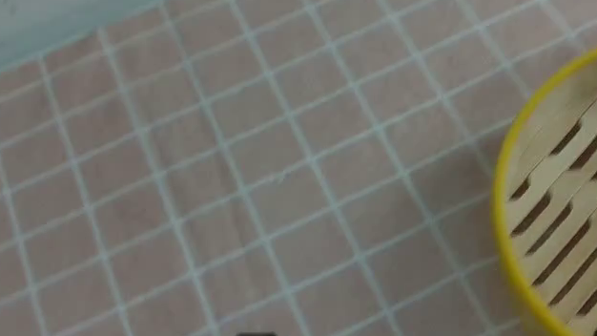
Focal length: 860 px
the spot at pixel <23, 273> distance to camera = 58 cm
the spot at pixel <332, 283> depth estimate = 51 cm
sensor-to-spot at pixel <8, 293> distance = 57 cm
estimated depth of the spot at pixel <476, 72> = 55 cm
